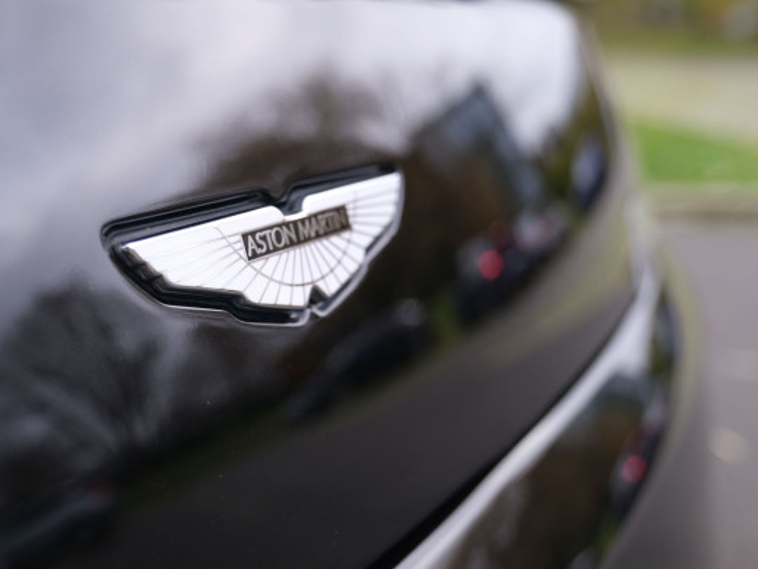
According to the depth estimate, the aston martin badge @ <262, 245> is 55.0 cm from the camera.
